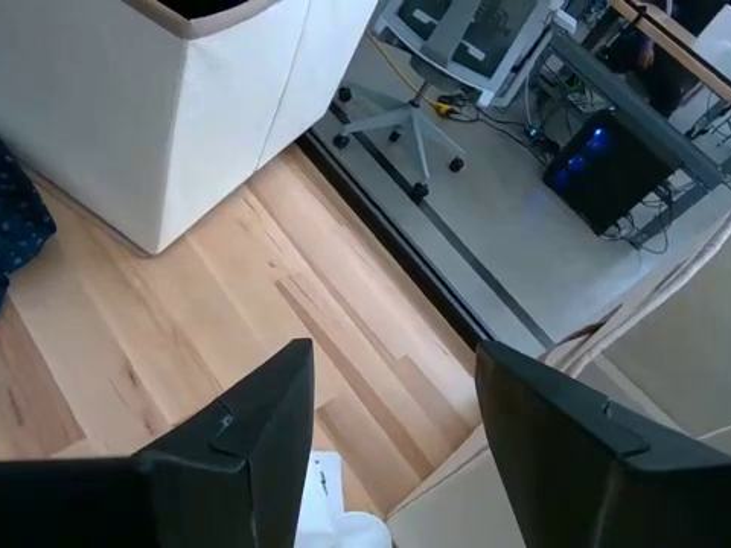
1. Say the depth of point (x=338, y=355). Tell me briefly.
16.2 inches or so.
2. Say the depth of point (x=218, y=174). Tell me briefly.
15.4 inches or so.
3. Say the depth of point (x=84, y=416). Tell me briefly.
11.8 inches or so.
